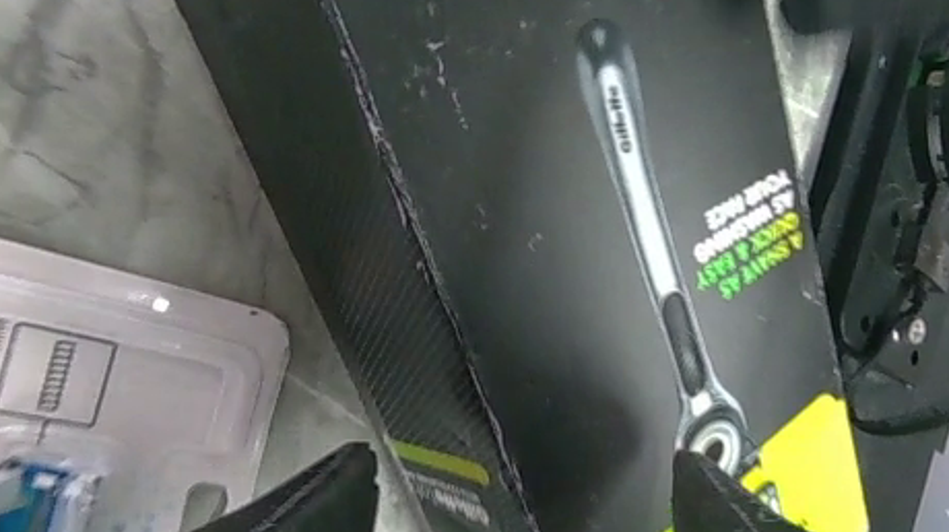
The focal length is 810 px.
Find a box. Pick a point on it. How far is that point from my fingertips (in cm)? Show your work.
Where the fingertips would meet: at (522, 466), depth ~ 14.9 cm
Box: at (500, 87), depth ~ 13.0 cm
Ahead = object depth - fingertip depth = 13.0 - 14.9 = -1.9 cm
Right of the fingertips ~ -0.3 cm
Down from the fingertips ~ -6.3 cm
Straight-line distance = sqrt(ahead**2 + right**2 + down**2) = sqrt((-1.9)**2 + (-0.3)**2 + (-6.3)**2) = 6.6 cm
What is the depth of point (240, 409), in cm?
16.4
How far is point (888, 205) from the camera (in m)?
0.29
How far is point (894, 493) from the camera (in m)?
0.33
